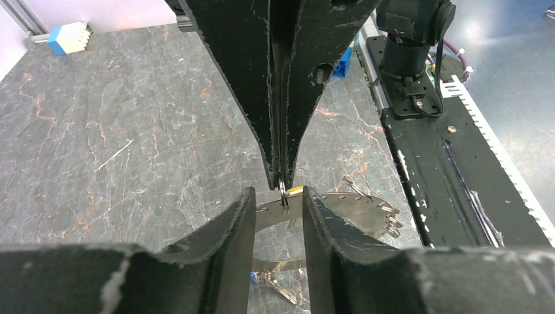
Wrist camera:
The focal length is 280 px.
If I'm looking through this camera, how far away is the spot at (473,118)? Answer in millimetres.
384

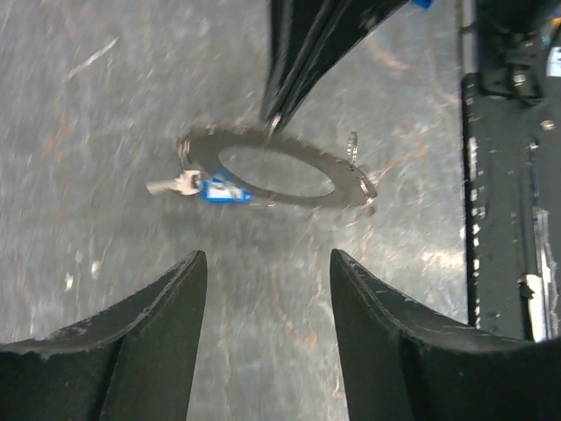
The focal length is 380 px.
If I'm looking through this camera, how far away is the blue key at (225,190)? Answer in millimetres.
345

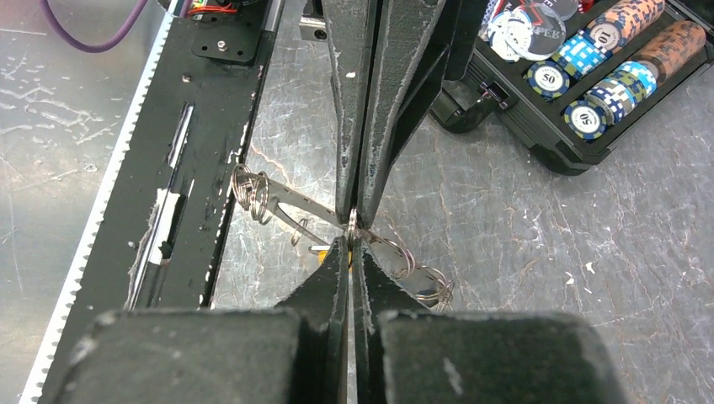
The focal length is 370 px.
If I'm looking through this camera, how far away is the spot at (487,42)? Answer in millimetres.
357

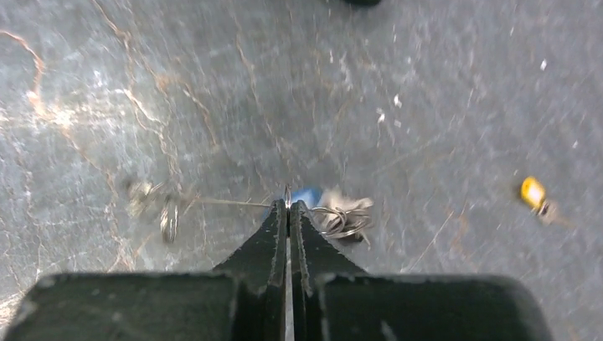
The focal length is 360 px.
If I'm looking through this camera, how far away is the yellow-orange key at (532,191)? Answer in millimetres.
374

